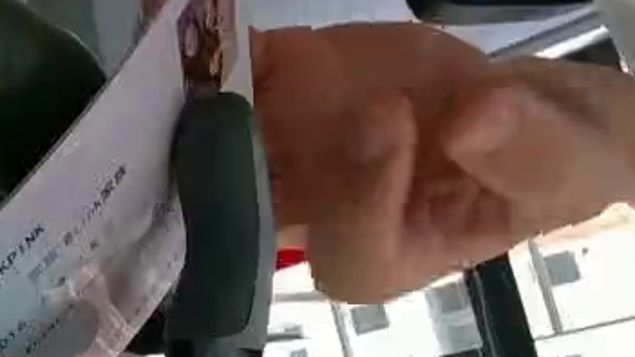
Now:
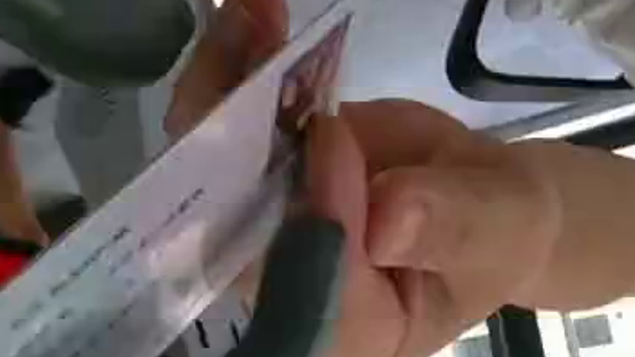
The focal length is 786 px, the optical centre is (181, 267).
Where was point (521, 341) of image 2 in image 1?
[494, 284]
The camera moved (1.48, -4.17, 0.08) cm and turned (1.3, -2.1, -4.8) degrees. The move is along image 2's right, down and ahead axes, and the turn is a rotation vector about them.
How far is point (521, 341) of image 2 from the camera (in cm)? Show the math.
Match in image 1: (494, 284)
Lens distortion: small
Without the rotation = (494, 284) rotated by (-1.3, 2.1, 4.8) degrees = (525, 330)
Shift in y = 330 - 341 = -11 px
Pixels from centre = 330 - 267 = 63 px
Depth = (focal length * move down - pixels from centre * move ahead) / shift = (786 * (-4.17) - 63 * 0.08) / (-11) = (-3277.62 - 5.04) / (-11) = -3282.66 / (-11) = 298.4 cm
